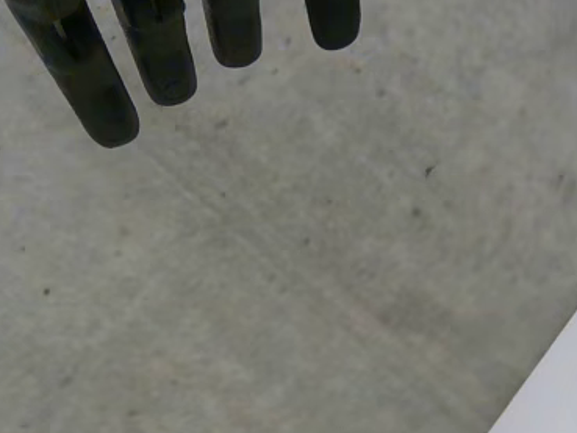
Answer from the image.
Query: Give me the range from the camera to the spot at pixel (393,355). Don't use digits.
Result: Forty-six centimetres.
Query: Estimate how far from the lens the spot at pixel (263,155) is. Don't use digits.
Result: Fifty centimetres.
Query: The spot at pixel (326,213) — depth? Don't use digits.
Result: Forty-nine centimetres.
Query: What's the camera's distance to the spot at pixel (454,402)? Don't use digits.
Result: Forty-five centimetres.
Query: What is the distance between the camera and the spot at pixel (485,272)? Don't use digits.
Result: Forty-eight centimetres.
Query: How distant is the spot at pixel (393,355) from the spot at pixel (282,230)? Don't use digits.
Result: Thirteen centimetres.
Query: What is the direct line distance between the spot at pixel (308,194) and the spot at pixel (326,213)? Don't use digits.
Result: Two centimetres.
